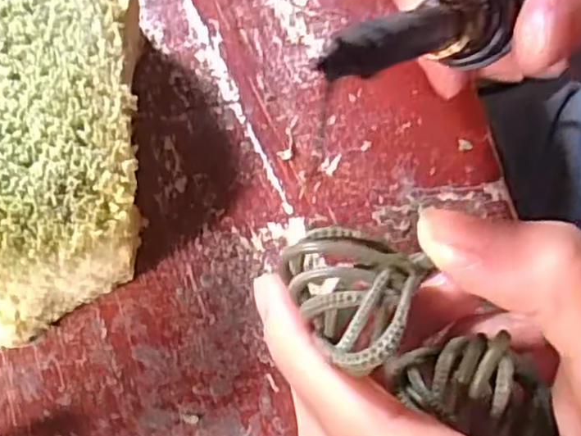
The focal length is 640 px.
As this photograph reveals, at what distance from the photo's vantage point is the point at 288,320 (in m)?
0.137

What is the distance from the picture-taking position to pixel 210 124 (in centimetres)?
21.0

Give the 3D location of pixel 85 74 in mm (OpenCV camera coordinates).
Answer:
(-52, -36, 162)

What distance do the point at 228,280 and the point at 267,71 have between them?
0.072 meters

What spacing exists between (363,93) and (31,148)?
0.362ft

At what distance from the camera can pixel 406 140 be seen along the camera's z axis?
0.216m

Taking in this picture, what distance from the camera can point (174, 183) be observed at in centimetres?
20.0

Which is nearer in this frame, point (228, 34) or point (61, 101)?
point (61, 101)

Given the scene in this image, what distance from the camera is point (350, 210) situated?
0.669 feet

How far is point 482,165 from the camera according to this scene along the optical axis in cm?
21.5

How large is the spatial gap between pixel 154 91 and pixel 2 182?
0.074m

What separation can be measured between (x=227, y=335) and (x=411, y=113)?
93mm

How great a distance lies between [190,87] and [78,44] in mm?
53

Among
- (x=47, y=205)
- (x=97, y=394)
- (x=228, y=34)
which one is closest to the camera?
(x=47, y=205)

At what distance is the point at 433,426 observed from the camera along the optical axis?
12.5cm

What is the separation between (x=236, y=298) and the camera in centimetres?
18.8

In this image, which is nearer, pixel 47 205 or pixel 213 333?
pixel 47 205

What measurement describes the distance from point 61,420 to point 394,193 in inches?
4.73

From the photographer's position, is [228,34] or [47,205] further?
[228,34]

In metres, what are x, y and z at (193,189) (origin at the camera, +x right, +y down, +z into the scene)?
(-0.030, -0.008, 0.198)

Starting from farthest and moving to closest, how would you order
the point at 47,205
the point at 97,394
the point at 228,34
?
the point at 228,34, the point at 97,394, the point at 47,205

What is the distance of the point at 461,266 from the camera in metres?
0.129

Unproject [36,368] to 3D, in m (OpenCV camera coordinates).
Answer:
(-0.072, 0.042, 0.171)
